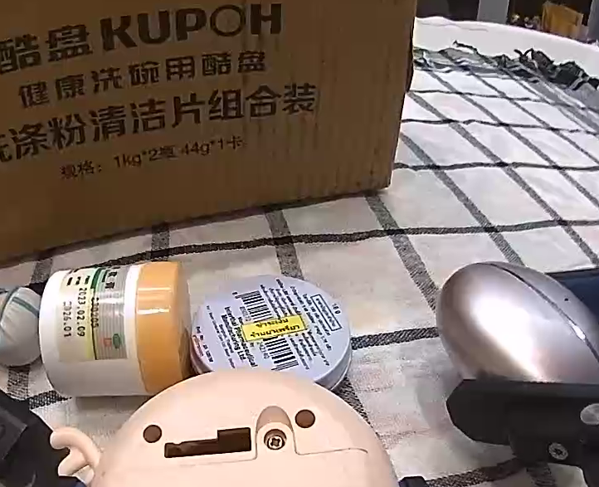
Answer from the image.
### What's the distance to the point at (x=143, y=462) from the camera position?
3.7 inches

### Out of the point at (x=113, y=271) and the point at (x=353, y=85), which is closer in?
The point at (x=113, y=271)

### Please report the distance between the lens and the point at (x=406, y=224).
9.2 inches

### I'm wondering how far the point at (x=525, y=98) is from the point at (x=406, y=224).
10.9 inches

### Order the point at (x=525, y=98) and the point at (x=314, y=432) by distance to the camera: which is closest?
The point at (x=314, y=432)

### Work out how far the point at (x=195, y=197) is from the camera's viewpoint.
8.3 inches

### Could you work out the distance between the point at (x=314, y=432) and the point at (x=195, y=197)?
5.3 inches

